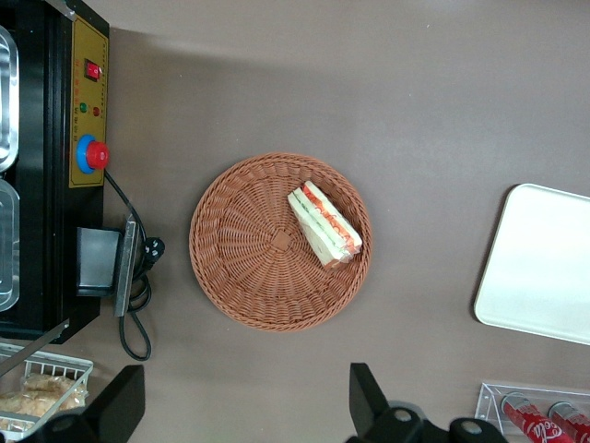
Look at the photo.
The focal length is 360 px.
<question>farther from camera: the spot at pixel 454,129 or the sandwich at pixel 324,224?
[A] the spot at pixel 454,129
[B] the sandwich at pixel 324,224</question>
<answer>A</answer>
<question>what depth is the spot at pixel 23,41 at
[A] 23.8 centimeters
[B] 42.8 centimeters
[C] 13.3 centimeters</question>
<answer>B</answer>
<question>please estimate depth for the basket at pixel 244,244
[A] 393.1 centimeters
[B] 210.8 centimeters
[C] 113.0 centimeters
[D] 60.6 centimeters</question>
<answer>D</answer>
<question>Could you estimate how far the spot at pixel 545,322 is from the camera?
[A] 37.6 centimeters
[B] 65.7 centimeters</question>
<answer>B</answer>
